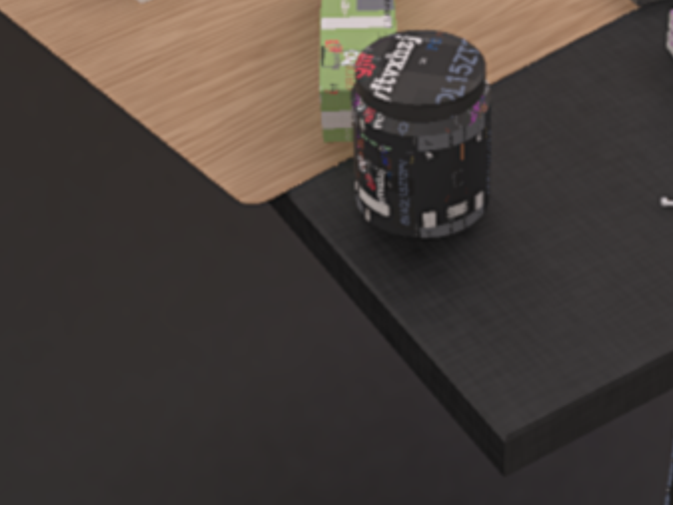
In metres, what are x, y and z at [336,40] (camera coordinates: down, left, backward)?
(-0.128, 0.000, -0.865)

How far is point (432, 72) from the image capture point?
73.7 centimetres

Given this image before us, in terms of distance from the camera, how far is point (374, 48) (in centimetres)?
75.6

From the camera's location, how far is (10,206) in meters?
2.04

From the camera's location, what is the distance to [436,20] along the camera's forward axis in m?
0.95

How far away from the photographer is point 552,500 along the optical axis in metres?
1.59

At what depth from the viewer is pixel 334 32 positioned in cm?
87.2

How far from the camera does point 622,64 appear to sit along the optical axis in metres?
0.90

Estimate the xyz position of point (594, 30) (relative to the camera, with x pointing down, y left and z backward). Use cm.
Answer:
(-14.8, -17.1, -93.2)

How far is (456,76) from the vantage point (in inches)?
28.86

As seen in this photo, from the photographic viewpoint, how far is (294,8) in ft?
3.17
